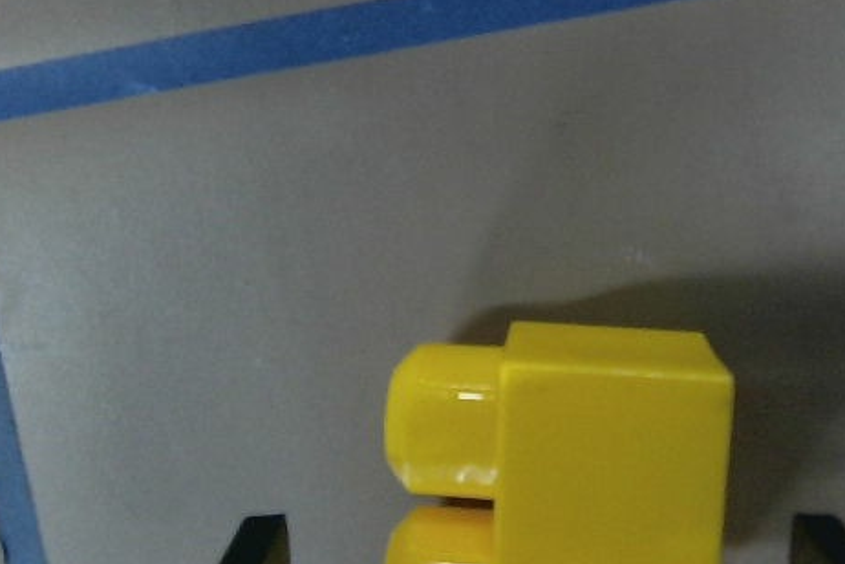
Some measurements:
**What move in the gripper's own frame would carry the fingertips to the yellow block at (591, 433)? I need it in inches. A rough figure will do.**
Right 0 inches, up 1 inch and back 1 inch.

